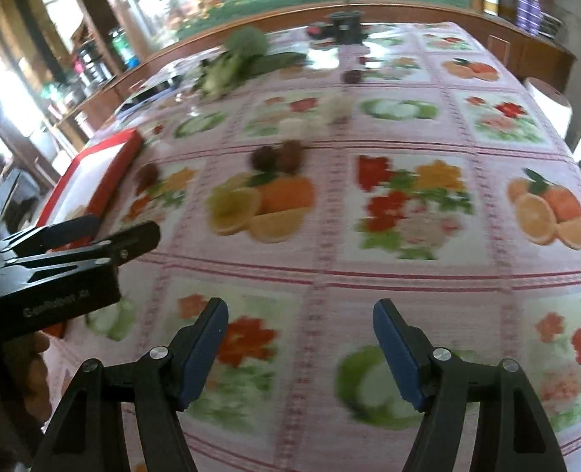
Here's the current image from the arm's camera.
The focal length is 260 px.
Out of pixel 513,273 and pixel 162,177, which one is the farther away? Pixel 162,177
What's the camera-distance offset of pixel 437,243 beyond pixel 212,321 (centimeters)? 5.3 centimeters
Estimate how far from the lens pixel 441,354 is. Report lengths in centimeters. 6.8 centimeters
